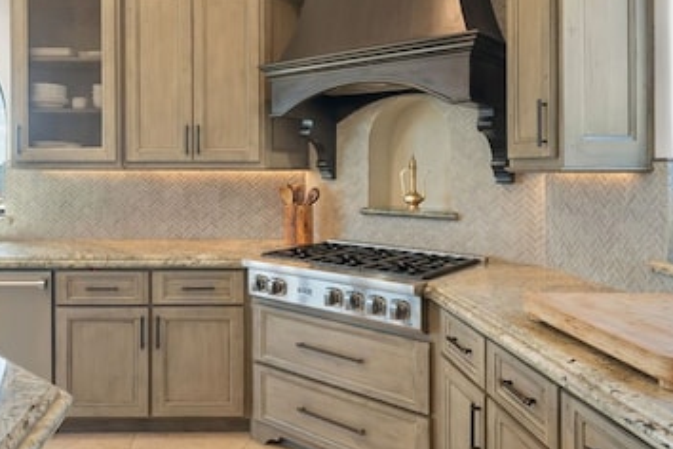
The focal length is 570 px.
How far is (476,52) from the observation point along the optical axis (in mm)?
2329

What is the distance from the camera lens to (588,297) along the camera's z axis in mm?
1843

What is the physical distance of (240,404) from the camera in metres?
3.01

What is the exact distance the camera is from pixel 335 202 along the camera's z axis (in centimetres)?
344

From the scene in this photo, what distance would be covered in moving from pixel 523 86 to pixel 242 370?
1921 millimetres

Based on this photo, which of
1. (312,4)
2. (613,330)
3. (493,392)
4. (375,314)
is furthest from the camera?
(312,4)

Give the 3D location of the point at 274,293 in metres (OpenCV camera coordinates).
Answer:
(-0.31, 0.33, 2.77)

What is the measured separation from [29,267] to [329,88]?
181 centimetres

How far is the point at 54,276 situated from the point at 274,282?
117 centimetres

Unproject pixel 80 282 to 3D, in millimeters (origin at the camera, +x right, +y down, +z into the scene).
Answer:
(-1345, 304, 2853)

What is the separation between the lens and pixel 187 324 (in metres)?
2.94

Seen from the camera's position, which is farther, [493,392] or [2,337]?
[2,337]

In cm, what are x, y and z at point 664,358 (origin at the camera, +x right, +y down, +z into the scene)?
(67, 27, 132)

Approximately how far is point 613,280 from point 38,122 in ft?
9.59

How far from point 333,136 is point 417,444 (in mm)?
1714

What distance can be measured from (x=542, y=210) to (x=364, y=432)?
1.24 meters

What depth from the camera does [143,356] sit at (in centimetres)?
293

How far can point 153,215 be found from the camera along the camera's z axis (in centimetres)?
346

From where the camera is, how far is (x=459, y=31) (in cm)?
238

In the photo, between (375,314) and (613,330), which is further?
(375,314)

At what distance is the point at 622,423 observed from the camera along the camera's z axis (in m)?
1.28

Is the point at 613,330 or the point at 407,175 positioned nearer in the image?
the point at 613,330

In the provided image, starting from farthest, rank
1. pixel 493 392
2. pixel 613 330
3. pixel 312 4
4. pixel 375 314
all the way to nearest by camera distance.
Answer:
pixel 312 4 → pixel 375 314 → pixel 493 392 → pixel 613 330
